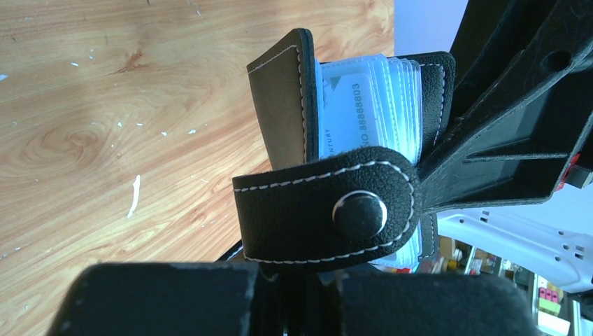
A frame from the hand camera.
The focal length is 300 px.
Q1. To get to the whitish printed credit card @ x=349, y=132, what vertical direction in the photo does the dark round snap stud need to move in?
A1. up

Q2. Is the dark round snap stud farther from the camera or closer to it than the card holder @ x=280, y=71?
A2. closer

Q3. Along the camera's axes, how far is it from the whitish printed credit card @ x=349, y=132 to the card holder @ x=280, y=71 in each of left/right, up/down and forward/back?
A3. 0.023 metres to the left; 0.022 metres up; 0.006 metres forward

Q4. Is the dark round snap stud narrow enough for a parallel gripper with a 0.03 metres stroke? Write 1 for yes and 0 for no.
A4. 1

